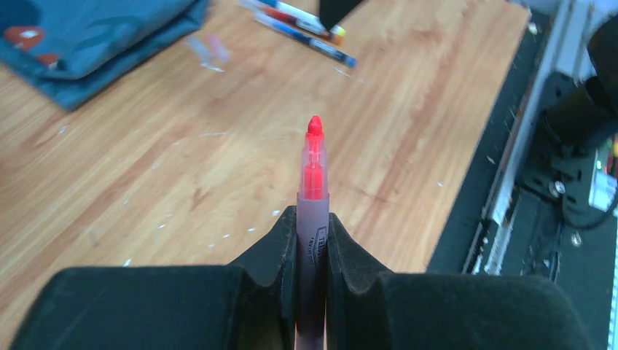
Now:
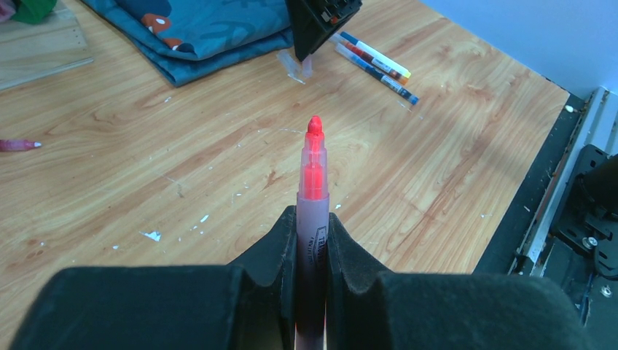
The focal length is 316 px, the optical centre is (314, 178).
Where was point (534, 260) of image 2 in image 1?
[499, 222]
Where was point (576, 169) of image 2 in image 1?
[540, 104]
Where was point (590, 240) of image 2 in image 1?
[557, 187]
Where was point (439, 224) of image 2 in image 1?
[392, 206]
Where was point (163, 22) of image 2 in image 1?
[33, 35]
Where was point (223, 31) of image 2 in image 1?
[101, 35]
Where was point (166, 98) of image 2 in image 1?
[60, 129]
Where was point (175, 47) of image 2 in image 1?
[52, 66]
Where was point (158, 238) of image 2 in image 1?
hidden
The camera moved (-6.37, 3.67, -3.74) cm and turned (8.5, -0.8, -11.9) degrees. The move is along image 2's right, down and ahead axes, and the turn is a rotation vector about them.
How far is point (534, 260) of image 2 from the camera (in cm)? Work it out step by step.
Same point in image 1: (499, 222)
Lens distortion: small
With the camera's turn undone = (499, 222) rotated by (-8.5, 0.8, 11.9) degrees = (494, 312)
Disparity in y = 312 - 260 = 52 px
Pixels from centre = 312 - 178 = 134 px
Depth = (focal length * move down - pixels from centre * move ahead) / disparity = (316 * 3.67 - 134 * (-3.74)) / 52 = (1159.72 - (-501.16)) / 52 = 1660.88 / 52 = 31.9 cm
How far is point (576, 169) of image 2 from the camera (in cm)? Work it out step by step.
Same point in image 1: (540, 104)
Lens distortion: small
With the camera's turn undone = (540, 104) rotated by (-8.5, 0.8, 11.9) degrees = (549, 199)
Disparity in y = 199 - 169 = 30 px
Pixels from centre = 199 - 178 = 21 px
Depth = (focal length * move down - pixels from centre * move ahead) / disparity = (316 * 3.67 - 21 * (-3.74)) / 30 = (1159.72 - (-78.54)) / 30 = 1238.26 / 30 = 41.3 cm
